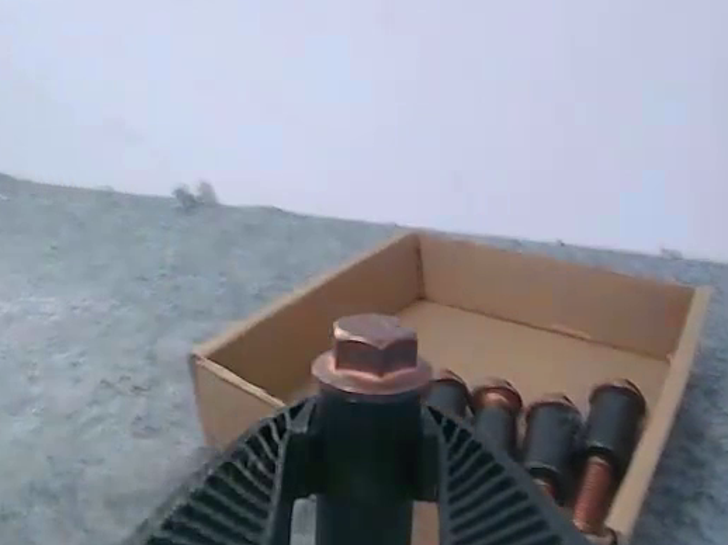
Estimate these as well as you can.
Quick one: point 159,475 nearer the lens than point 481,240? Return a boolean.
true
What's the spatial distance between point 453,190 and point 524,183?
5.3 centimeters
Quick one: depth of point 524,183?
43.9 centimeters
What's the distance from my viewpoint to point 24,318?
35.6 centimeters
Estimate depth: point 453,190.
46.3 centimeters
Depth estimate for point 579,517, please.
19.7 centimeters
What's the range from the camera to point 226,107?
51.3 centimeters
